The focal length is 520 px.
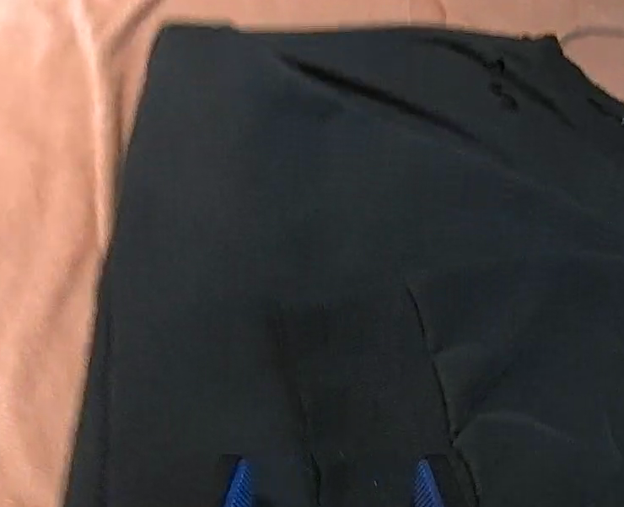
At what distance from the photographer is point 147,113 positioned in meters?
0.211

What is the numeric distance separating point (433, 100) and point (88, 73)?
17.3 centimetres

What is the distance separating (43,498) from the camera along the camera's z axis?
0.128 m

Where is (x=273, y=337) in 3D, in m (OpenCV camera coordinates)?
(-0.013, 0.027, 0.168)

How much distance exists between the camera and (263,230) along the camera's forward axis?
191 millimetres

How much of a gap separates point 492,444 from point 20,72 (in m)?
0.266

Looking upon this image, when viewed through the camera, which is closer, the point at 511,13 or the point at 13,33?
the point at 13,33

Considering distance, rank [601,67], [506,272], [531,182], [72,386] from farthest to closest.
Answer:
1. [601,67]
2. [531,182]
3. [506,272]
4. [72,386]

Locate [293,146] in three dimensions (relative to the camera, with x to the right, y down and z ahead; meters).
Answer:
(-0.008, -0.046, 0.218)

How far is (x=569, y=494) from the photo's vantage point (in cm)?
15.7

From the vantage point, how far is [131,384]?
0.488 feet

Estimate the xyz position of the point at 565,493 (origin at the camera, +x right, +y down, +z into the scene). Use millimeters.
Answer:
(92, 84, 157)

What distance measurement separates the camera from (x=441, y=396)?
0.552 ft

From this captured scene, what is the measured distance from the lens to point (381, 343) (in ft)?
0.573

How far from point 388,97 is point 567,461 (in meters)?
0.187

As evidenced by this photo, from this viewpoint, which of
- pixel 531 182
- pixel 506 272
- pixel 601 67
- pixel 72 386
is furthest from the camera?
pixel 601 67

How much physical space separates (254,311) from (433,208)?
9.2 centimetres

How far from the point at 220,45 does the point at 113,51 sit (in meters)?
0.054

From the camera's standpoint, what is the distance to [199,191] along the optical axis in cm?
19.4

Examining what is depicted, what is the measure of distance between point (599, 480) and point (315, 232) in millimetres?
146

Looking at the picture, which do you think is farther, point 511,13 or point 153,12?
point 511,13

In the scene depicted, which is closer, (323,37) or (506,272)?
(506,272)

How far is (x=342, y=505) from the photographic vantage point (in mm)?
142
